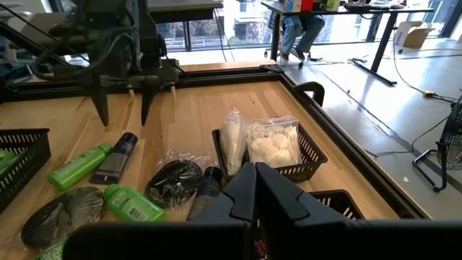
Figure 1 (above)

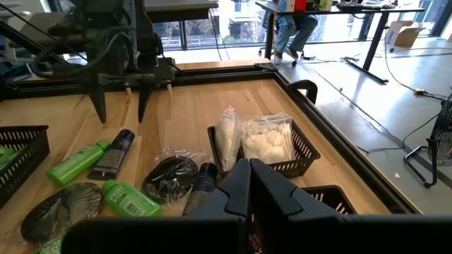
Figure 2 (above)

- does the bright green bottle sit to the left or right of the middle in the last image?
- Left.
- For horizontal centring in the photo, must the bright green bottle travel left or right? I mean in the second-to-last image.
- Right.
